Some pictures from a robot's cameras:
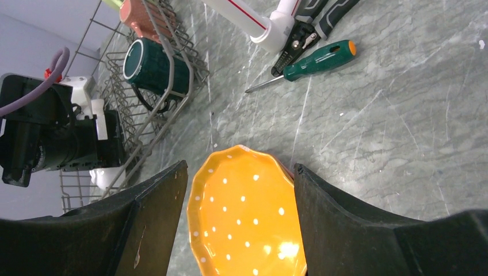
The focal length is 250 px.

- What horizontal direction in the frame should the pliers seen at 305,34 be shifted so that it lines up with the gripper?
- left
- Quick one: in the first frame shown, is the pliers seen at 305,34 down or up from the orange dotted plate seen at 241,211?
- up
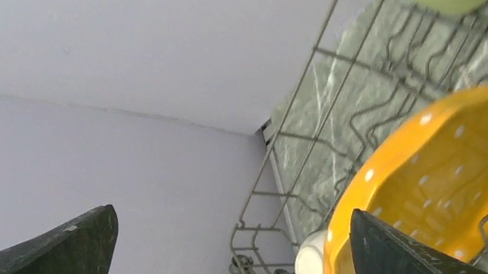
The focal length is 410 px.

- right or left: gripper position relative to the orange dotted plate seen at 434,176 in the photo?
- left
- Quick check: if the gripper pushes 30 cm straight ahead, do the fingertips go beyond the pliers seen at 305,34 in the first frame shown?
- yes
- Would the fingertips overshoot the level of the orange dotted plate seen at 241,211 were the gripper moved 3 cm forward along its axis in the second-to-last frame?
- no
